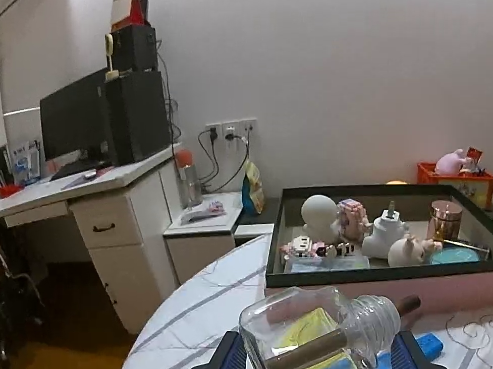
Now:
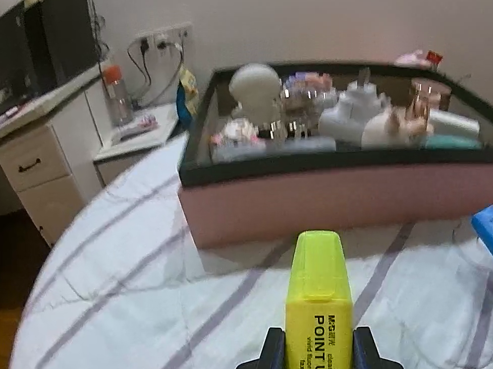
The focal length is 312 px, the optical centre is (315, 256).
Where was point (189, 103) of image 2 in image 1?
[253, 194]
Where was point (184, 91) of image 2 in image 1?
[249, 183]
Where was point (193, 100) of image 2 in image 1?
[257, 192]
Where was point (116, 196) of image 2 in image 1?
[208, 280]
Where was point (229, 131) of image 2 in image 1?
[296, 245]
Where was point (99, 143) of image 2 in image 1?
[169, 220]
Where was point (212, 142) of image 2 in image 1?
[282, 251]
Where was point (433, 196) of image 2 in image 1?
[433, 298]
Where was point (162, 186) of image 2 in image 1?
[245, 279]
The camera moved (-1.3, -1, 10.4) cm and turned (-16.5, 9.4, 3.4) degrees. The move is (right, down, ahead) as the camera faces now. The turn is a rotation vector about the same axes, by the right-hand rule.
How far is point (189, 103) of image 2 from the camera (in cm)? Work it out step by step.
Match in image 1: (253, 194)
Lens distortion: too large to triangulate
Depth ≈ 98.3 cm
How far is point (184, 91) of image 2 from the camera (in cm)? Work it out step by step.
Match in image 1: (249, 183)
Lens distortion: too large to triangulate
Depth ≈ 93.4 cm
